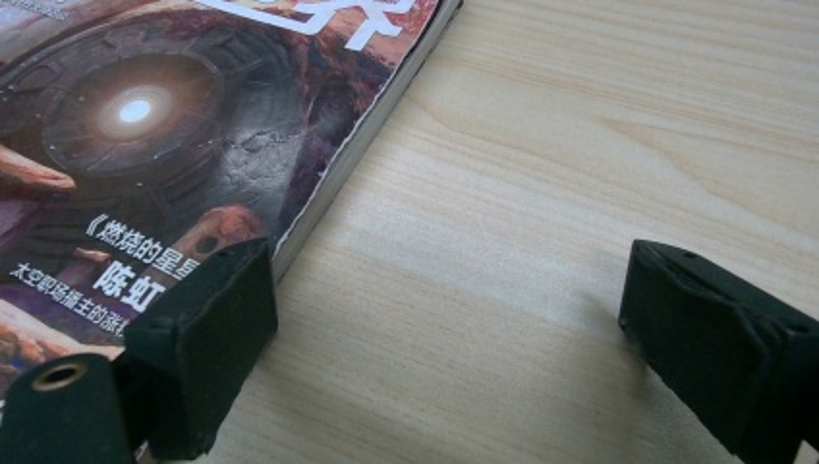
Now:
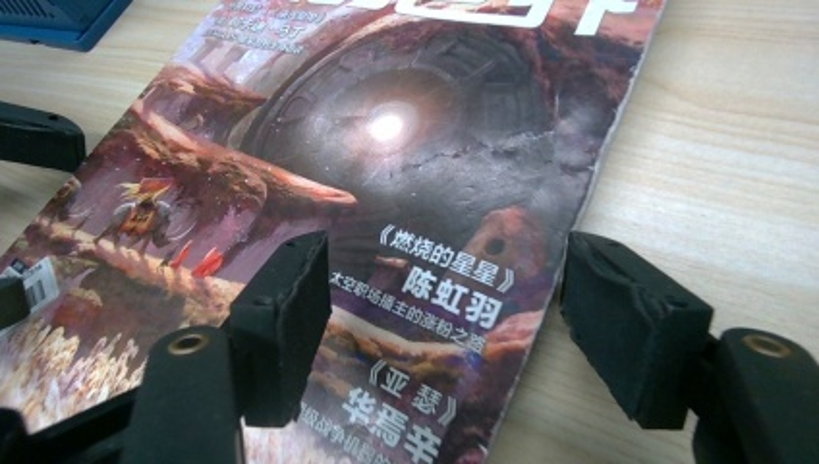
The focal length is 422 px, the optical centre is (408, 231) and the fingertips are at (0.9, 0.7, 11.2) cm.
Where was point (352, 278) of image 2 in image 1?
[39, 271]
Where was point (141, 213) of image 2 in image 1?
out of view
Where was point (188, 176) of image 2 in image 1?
out of view
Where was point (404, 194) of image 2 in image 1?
[130, 183]
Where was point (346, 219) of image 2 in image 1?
[56, 205]
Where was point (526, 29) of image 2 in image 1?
[302, 35]
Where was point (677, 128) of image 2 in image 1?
[425, 145]
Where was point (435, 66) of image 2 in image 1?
[205, 57]
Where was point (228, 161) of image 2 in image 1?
out of view
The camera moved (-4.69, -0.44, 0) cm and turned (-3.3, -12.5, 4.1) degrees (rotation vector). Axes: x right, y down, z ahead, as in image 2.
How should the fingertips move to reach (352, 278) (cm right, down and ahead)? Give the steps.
Same point in image 1: (39, 271)
Lens distortion: small
Corrected for the turn = (39, 271) rotated by (3.3, 12.5, -4.1) degrees = (181, 262)
Shift in x = 181 − 352 = -171 px
Pixels from centre = 181 − 408 = -227 px
Depth = (focal length × move right − pixels from centre × move ahead) ÷ shift = (422 × (-4.69) − (-227) × 0) ÷ (-171) = (-1979.18 − 0) ÷ (-171) = -1979.18 ÷ (-171) = 11.6 cm
Right of the camera = (x − centre x) × depth ÷ focal length = (352 − 408) × 11.6 ÷ 422 = -1.5 cm
Down from the camera = (y − centre y) × depth ÷ focal length = (278 − 231) × 11.6 ÷ 422 = 1.3 cm
Offset = (right, down, depth) − fingertips = (-1.5, 1.3, 11.6) − (0.9, 0.7, 11.2) = (-2.4, 0.6, 0.4) cm
Would closing now pinch that exact spot? maybe
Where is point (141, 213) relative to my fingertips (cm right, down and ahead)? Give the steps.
Same point in image 1: out of view, so can't triangulate
Estimated depth ≈ 14.9 cm
Right of the camera = (x − centre x) × depth ÷ focal length = (141 − 408) × 14.9 ÷ 422 = -9.4 cm
Down from the camera = (y − centre y) × depth ÷ focal length = (213 − 231) × 14.9 ÷ 422 = -0.6 cm
Offset = (right, down, depth) − fingertips = (-9.4, -0.6, 14.9) − (0.9, 0.7, 11.2) = (-10.3, -1.3, 3.7) cm
Would closing now pinch that exact spot? no
